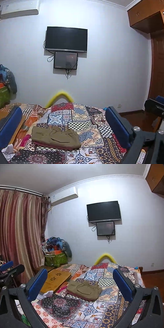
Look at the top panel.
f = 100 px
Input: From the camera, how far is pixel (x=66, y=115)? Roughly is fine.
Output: 0.9 m.
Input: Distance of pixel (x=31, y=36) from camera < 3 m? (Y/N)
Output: Y.
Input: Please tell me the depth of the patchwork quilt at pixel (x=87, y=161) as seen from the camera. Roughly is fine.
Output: 0.4 m.
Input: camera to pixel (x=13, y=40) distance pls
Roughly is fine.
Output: 1.5 m.
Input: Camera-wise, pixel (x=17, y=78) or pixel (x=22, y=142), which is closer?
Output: Pixel (x=22, y=142).
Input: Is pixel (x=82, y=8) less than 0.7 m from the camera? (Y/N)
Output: N.
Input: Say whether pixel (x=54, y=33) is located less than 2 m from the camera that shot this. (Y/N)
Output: Y.
